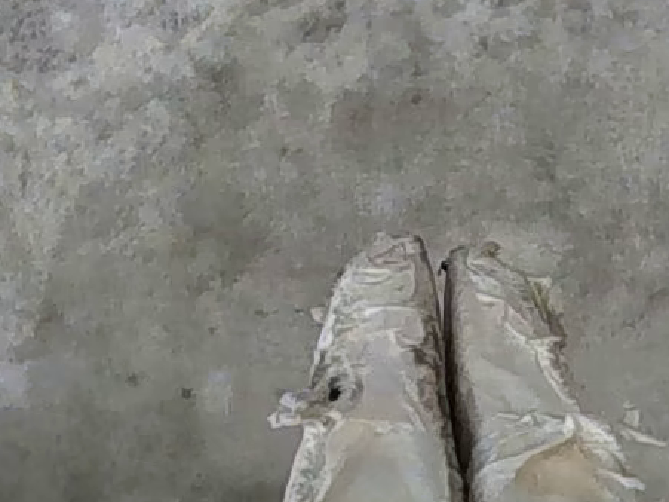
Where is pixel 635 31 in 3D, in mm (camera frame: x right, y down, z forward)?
(152, -110, 492)

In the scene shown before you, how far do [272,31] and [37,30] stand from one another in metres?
0.126

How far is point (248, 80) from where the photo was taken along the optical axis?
1.687 feet

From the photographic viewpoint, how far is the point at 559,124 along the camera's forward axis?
19.65 inches

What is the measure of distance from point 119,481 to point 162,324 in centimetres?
9.6

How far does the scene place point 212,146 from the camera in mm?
519

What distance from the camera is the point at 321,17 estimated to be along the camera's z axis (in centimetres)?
50.8

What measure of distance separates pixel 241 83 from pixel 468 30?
0.121 metres

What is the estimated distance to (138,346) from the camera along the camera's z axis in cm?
53.2

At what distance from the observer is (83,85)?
1.716 feet

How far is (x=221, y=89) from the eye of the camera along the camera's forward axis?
0.516 m

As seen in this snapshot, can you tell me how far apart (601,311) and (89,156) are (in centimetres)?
28.7

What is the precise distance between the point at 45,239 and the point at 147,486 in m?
0.150

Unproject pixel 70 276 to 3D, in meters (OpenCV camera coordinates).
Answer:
(-0.147, 0.015, 0.532)

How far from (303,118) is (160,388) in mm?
168

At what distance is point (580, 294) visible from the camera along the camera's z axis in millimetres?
505

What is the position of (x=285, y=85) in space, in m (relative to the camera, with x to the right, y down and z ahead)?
(-0.027, -0.086, 0.512)

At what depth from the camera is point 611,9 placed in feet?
1.616
